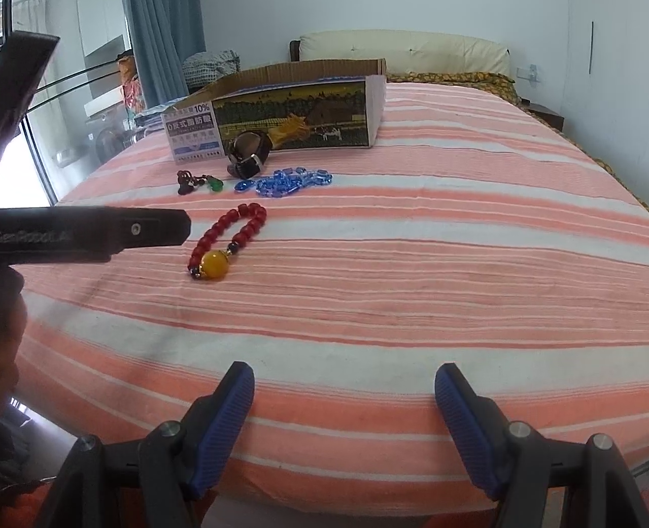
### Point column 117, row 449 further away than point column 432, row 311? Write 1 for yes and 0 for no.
0

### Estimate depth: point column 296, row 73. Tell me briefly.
I'd estimate 456 mm.

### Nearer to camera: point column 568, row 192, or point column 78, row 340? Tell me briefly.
That would be point column 78, row 340.

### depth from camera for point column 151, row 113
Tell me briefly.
The camera is 630 mm from point column 151, row 113.

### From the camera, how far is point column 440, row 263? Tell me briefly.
179 mm or so.

